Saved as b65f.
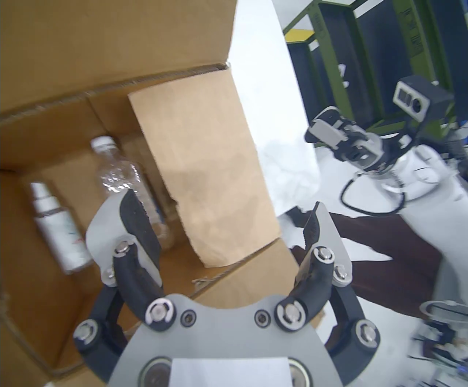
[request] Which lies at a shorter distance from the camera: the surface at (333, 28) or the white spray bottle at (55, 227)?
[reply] white spray bottle at (55, 227)
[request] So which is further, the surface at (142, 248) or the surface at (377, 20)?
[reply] surface at (377, 20)
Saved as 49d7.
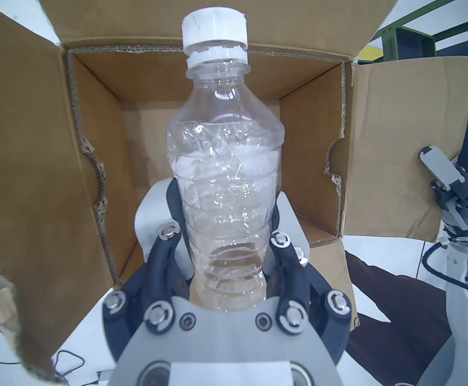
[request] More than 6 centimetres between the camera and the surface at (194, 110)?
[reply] Yes
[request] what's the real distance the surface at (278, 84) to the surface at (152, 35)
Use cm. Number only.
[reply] 19.3
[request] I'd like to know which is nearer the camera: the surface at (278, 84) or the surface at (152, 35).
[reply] surface at (152, 35)
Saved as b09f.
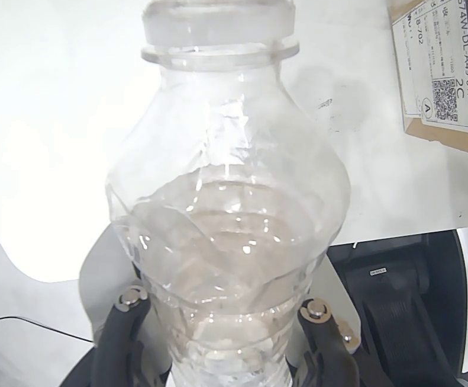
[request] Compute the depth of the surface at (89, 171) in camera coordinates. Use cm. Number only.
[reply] 32.0
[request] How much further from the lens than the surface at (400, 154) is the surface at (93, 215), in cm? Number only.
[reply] 5.4
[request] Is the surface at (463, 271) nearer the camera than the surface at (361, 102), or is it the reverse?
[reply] surface at (361, 102)
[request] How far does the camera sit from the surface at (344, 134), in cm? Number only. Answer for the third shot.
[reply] 28.2
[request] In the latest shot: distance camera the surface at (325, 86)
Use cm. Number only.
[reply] 27.1
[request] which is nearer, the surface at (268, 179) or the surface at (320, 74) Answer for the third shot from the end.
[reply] surface at (268, 179)
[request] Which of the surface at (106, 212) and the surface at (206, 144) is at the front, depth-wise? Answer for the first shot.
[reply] surface at (106, 212)
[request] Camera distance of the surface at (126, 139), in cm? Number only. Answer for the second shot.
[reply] 29.9
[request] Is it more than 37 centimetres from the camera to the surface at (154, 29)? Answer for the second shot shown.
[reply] No
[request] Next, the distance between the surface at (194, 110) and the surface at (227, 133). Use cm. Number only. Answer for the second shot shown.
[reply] 2.3
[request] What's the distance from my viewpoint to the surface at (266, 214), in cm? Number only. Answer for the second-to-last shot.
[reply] 11.4
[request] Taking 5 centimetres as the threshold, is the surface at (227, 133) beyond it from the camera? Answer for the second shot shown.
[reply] Yes
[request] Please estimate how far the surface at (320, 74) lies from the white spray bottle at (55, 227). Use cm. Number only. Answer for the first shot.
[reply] 153.4
